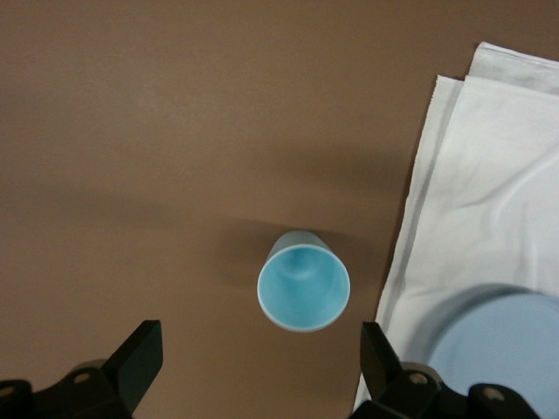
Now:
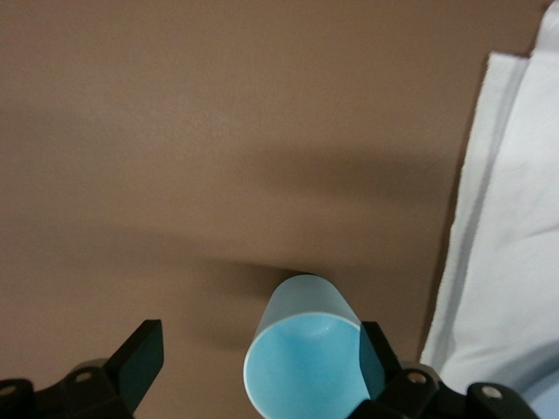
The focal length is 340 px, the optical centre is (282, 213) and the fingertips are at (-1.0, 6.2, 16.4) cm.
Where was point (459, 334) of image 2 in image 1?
[409, 279]
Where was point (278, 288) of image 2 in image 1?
[278, 238]
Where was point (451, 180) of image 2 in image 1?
[407, 165]
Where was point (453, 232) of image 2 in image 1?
[407, 203]
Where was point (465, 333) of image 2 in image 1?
[413, 277]
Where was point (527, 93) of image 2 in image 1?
[462, 105]
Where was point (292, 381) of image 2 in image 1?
[289, 299]
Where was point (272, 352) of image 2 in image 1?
[276, 281]
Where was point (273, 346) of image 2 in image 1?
[276, 277]
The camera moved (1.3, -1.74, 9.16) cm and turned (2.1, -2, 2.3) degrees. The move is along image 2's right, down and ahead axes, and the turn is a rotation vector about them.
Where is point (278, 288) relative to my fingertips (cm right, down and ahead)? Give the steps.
Match in image 1: (278, 238)
Lens distortion: small
Without the rotation = (278, 238) rotated by (-2.1, 2, -2.3) degrees = (291, 250)
Disparity in y = 250 − 288 = -38 px
Pixels from centre = 250 − 213 = 37 px
Depth = (focal length × move down − pixels from centre × move ahead) ÷ disparity = (340 × (-1.74) − 37 × 9.16) ÷ (-38) = (-591.6 − 338.92) ÷ (-38) = -930.52 ÷ (-38) = 24.5 cm
Right of the camera = (x − centre x) × depth ÷ focal length = (278 − 282) × 24.5 ÷ 340 = -0.3 cm
Down from the camera = (y − centre y) × depth ÷ focal length = (288 − 213) × 24.5 ÷ 340 = 5.4 cm
Offset = (right, down, depth) − fingertips = (-0.3, 5.4, 24.5) − (-1.0, 6.2, 16.4) = (0.7, -0.8, 8.1) cm
Between the fingers? no
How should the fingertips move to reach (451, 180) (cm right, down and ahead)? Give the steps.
Match in image 1: (407, 165)
Lens distortion: small
Without the rotation = (407, 165) rotated by (-2.1, 2, -2.3) degrees = (418, 172)
Disparity in x = 418 − 451 = -33 px
Pixels from centre = 418 − 282 = 136 px
Depth = (focal length × move right − pixels from centre × move ahead) ÷ disparity = (340 × 1.3 − 136 × 9.16) ÷ (-33) = (442 − 1245.76) ÷ (-33) = -803.76 ÷ (-33) = 24.4 cm
Right of the camera = (x − centre x) × depth ÷ focal length = (451 − 282) × 24.4 ÷ 340 = 12.1 cm
Down from the camera = (y − centre y) × depth ÷ focal length = (180 − 213) × 24.4 ÷ 340 = -2.4 cm
Offset = (right, down, depth) − fingertips = (12.1, -2.4, 24.4) − (-1.0, 6.2, 16.4) = (13.1, -8.6, 8.0) cm
Between the fingers? no
